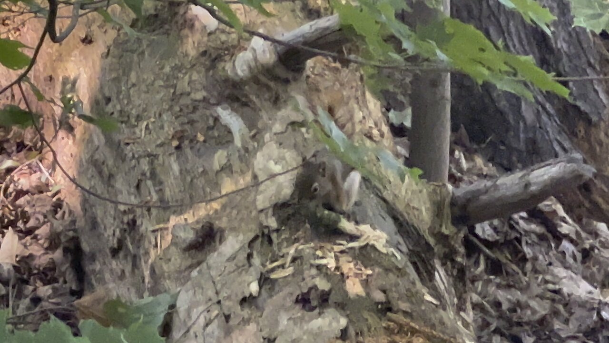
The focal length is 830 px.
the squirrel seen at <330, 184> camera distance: 1.30 meters
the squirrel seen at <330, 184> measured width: 0.07 meters
